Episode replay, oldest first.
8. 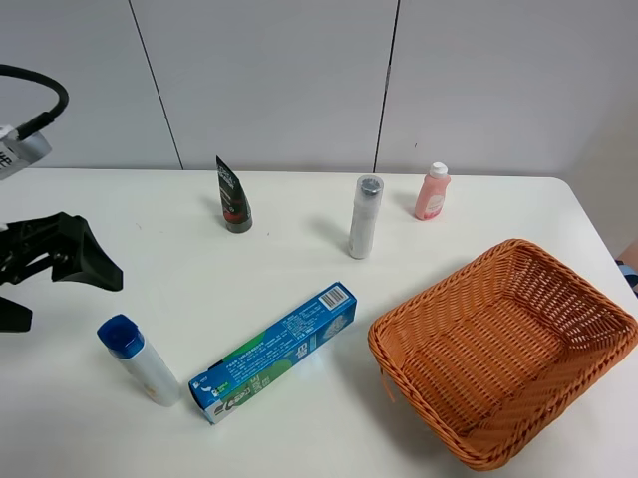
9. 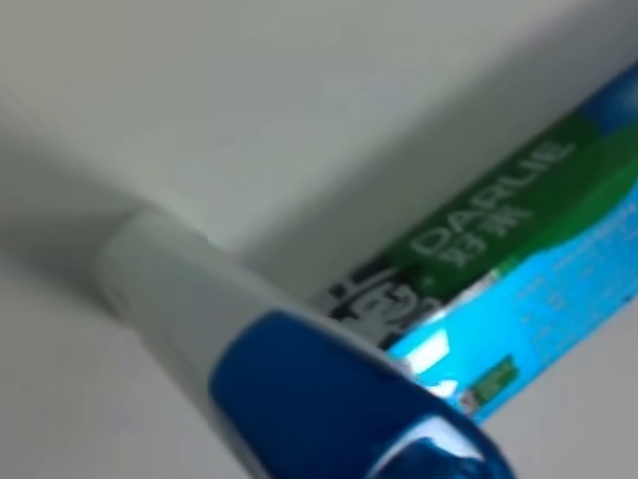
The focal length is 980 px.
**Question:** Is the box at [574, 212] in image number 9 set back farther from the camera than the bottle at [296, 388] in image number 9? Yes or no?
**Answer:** yes

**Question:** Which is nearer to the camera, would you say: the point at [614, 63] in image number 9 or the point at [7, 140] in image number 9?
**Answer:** point at [7, 140] in image number 9

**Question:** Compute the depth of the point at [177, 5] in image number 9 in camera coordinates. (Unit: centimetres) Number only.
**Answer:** 29.2

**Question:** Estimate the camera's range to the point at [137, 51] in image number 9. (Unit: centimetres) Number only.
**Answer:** 29.0

